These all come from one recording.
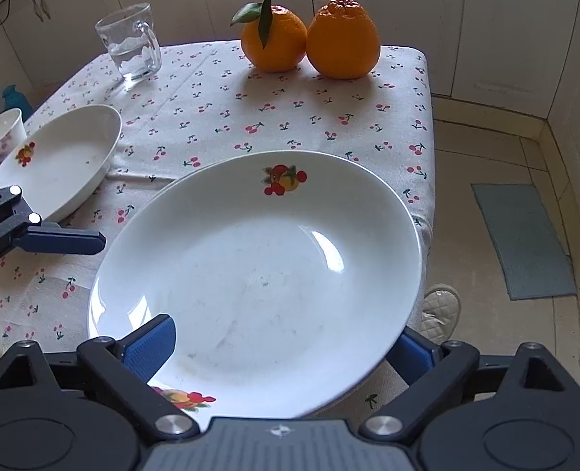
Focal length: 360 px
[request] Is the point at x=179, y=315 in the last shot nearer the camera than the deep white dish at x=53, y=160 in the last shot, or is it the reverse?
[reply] The point at x=179, y=315 in the last shot
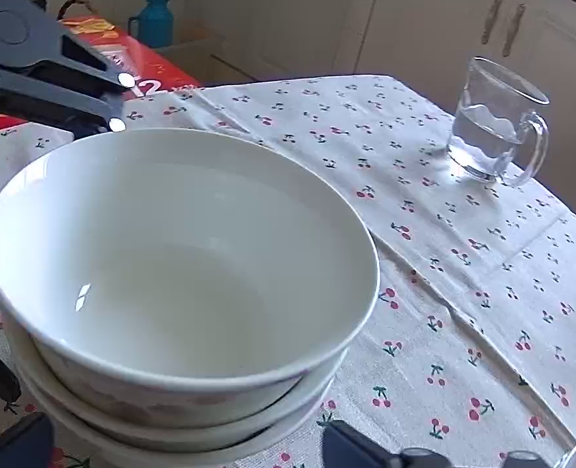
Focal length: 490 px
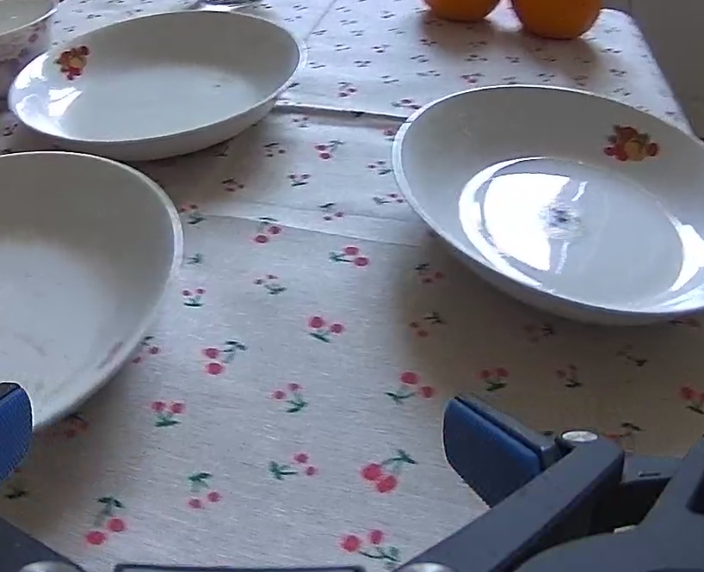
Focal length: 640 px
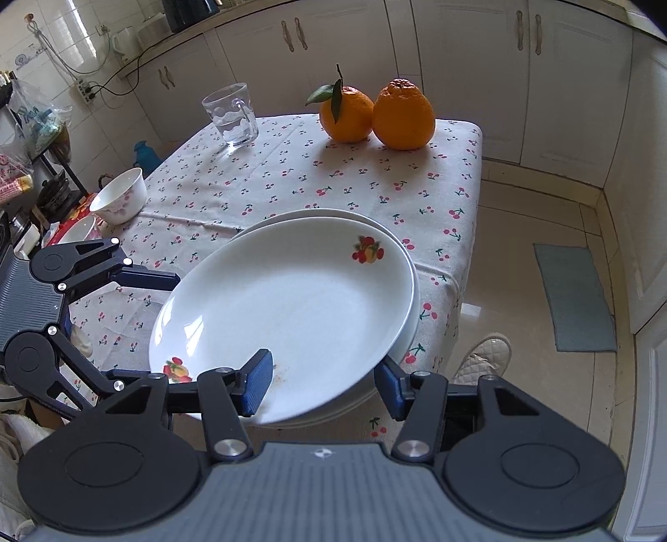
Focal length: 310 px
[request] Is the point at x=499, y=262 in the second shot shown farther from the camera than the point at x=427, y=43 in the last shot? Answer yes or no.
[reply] No
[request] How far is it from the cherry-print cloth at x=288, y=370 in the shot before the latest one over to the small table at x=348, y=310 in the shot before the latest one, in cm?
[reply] Approximately 3.8 centimeters
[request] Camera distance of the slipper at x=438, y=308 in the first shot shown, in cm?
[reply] Approximately 60.7 centimeters
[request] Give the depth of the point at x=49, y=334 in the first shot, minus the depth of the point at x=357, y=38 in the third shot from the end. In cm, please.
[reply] -113.1 centimeters
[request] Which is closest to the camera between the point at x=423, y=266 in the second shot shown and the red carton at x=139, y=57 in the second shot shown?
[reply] The point at x=423, y=266 in the second shot shown
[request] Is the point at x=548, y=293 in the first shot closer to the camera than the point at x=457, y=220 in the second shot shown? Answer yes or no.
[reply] No
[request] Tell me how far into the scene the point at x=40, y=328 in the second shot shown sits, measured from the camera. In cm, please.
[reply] Approximately 9.1 centimeters
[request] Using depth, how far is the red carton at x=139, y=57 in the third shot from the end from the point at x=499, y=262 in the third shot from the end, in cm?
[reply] Approximately 43.6 centimeters
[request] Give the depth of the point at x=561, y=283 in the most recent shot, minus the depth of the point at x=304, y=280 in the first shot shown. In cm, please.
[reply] 56.4 centimeters
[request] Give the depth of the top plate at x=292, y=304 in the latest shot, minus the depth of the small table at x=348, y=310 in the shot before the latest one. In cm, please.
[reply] -5.1 centimeters
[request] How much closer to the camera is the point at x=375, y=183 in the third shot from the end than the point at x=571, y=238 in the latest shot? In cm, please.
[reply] 45.3 centimeters
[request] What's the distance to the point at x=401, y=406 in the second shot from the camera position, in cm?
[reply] Approximately 21.7 centimeters
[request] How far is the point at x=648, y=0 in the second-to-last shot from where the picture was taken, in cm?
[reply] Approximately 109.7 centimeters
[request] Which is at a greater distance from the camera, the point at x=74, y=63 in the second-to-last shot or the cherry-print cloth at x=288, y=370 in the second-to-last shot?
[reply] The point at x=74, y=63 in the second-to-last shot
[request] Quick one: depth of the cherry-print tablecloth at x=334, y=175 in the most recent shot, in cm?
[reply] Approximately 35.8 centimeters
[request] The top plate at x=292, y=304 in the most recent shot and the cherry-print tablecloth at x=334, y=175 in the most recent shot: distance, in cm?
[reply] Approximately 21.3 centimeters
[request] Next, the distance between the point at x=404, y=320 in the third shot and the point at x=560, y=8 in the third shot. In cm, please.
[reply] Approximately 34.3 centimeters
